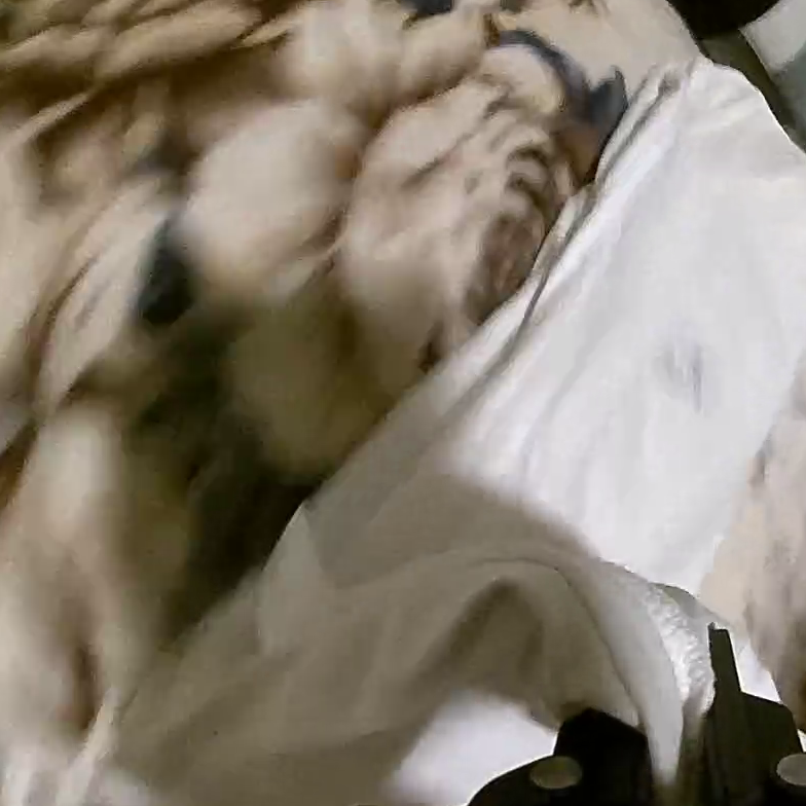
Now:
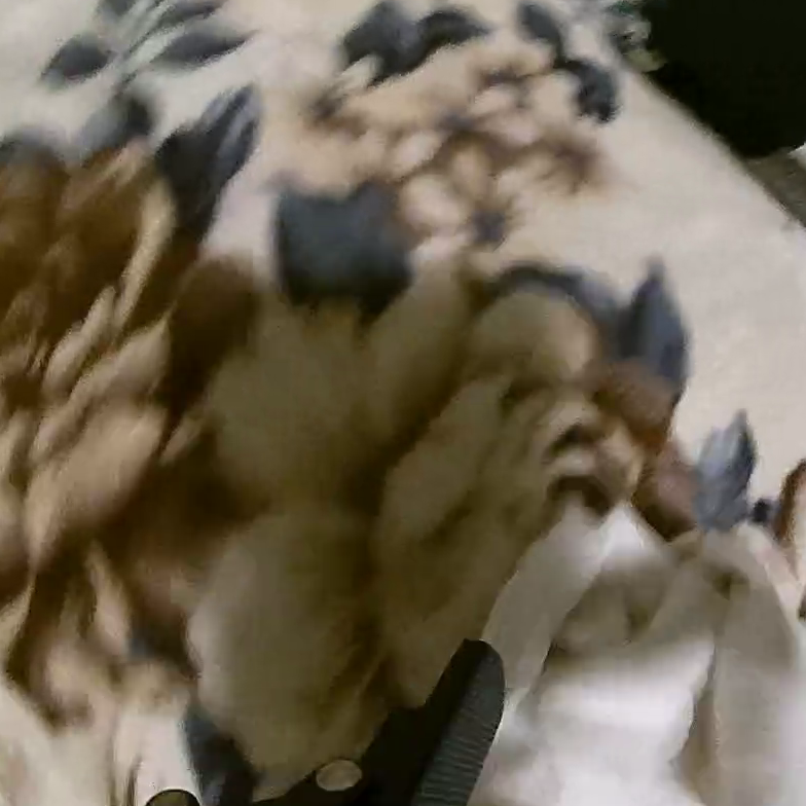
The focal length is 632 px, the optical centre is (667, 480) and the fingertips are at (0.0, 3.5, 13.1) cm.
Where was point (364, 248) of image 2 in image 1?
out of view
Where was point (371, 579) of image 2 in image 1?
[358, 181]
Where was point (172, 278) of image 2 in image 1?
out of view
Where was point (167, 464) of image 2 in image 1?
[244, 45]
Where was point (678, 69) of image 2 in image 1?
out of view
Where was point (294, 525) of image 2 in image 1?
[319, 117]
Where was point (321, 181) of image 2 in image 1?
out of view
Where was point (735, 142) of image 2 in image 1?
[695, 27]
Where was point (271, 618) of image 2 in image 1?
[269, 174]
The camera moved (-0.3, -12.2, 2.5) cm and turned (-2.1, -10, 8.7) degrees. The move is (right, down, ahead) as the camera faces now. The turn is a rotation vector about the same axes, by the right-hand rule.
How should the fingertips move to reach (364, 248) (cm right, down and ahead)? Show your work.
In image 1: out of view, so can't triangulate
Depth: about 16.0 cm
Right of the camera: about -8.9 cm
Down from the camera: about -6.8 cm
Offset = (right, down, depth) - fingertips = (-8.9, -6.8, 16.0) - (0.0, 3.5, 13.1) = (-8.9, -10.3, 2.9) cm
If I closed now, would that point be between the fingertips? no
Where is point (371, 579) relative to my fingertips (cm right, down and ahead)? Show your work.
In image 1: (358, 181)
Lens distortion: too large to triangulate
Depth: about 16.4 cm
Right of the camera: about -8.4 cm
Down from the camera: about 2.8 cm
Offset = (right, down, depth) - fingertips = (-8.4, 2.8, 16.4) - (0.0, 3.5, 13.1) = (-8.4, -0.7, 3.3) cm
If I closed now, would that point be between the fingertips? no
